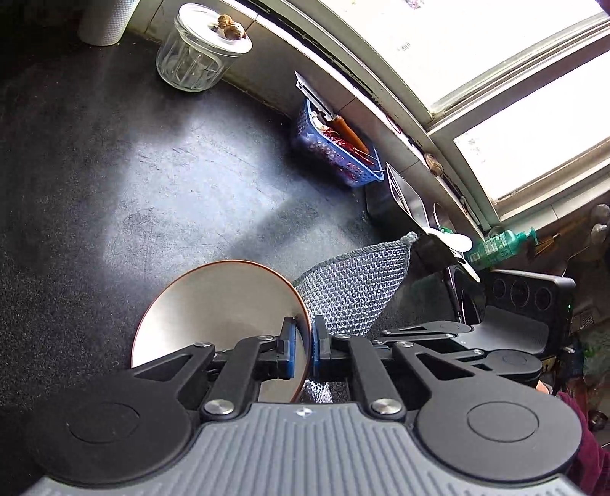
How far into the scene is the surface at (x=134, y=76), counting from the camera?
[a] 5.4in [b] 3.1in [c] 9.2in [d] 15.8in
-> [c]
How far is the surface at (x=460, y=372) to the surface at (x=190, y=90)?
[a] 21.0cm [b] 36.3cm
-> [b]
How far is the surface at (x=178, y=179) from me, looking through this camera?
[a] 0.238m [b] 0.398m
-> [a]
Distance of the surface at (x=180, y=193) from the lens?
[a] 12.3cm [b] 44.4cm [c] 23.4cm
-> [c]
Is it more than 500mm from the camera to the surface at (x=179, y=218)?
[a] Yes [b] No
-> [b]
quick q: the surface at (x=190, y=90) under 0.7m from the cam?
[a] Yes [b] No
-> [a]
